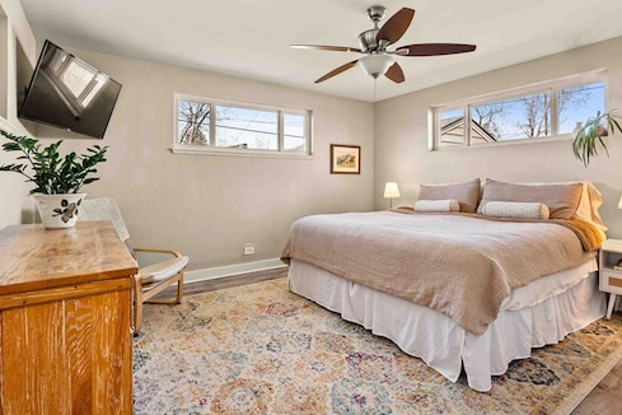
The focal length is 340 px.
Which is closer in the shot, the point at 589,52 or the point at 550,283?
the point at 550,283

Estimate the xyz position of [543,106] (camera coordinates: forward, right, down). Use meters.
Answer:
(3.69, 2.53, -1.11)

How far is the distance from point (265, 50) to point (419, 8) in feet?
4.86

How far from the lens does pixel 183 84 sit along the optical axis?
3753 millimetres

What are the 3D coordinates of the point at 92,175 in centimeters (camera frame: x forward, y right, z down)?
(331, -217, -33)

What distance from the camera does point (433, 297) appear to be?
2.12m

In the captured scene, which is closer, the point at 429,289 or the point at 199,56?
the point at 429,289

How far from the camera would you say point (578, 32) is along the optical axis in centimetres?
294

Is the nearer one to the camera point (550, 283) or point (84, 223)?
point (84, 223)

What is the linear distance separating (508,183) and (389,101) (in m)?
2.31

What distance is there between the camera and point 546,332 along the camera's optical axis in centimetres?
246

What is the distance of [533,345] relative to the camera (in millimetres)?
2386

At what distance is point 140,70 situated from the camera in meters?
3.49

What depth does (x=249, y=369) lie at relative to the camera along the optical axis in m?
2.13

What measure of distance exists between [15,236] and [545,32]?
3951mm

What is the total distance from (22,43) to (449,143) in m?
4.55

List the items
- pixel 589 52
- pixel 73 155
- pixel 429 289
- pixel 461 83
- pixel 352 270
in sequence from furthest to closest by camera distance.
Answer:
pixel 461 83, pixel 589 52, pixel 352 270, pixel 429 289, pixel 73 155

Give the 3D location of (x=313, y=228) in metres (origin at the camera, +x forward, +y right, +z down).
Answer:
(3.18, 0.02, 0.19)

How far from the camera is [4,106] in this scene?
1.91 metres

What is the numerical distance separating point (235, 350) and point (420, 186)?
10.3ft

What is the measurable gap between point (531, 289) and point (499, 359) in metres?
0.51

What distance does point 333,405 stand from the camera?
1.82m

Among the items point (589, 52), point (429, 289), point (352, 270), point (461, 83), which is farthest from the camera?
point (461, 83)
